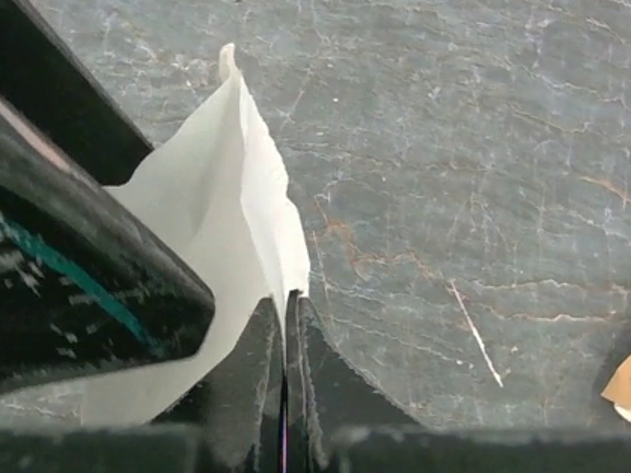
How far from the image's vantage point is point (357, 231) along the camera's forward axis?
0.405 m

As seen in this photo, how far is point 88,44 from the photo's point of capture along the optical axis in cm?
42.6

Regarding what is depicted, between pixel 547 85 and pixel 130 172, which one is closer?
pixel 130 172

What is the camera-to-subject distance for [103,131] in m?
0.119

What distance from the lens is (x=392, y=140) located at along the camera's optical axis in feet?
1.398

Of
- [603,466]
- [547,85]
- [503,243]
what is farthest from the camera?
[547,85]

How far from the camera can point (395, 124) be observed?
0.430m

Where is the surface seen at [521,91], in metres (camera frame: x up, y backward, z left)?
(0.099, -0.447, -0.140)

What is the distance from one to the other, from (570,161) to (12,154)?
421 mm

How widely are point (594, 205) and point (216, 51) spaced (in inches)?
10.53

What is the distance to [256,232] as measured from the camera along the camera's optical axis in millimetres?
140

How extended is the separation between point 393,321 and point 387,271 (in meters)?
0.031

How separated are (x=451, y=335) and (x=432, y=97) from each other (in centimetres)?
15.9

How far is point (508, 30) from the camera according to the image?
46.1 cm

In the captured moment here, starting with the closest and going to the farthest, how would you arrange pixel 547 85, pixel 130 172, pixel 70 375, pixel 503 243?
pixel 70 375 < pixel 130 172 < pixel 503 243 < pixel 547 85

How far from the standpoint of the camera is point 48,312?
8.4 centimetres

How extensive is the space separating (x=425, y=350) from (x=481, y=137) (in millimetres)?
147

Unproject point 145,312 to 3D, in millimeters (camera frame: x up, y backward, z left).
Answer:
(-11, -93, 25)

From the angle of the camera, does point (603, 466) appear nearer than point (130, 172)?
Yes

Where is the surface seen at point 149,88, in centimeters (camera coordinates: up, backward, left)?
(9.7, -42.1, 10.8)

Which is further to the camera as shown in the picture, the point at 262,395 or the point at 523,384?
the point at 523,384

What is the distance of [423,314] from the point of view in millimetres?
393

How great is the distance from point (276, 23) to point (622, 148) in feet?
0.814
